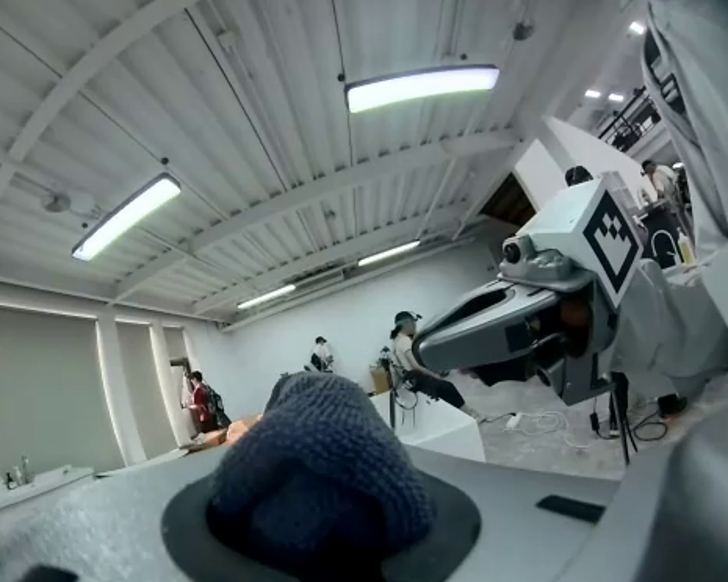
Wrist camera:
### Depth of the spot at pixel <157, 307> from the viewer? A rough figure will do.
approximately 2.64 meters

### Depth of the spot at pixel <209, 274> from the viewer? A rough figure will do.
approximately 2.89 meters

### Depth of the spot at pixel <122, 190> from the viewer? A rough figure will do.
approximately 1.15 meters

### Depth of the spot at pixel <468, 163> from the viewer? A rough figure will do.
approximately 2.89 meters

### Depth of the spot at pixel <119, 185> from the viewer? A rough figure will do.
approximately 1.11 meters

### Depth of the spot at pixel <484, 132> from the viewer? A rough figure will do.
approximately 2.41 meters

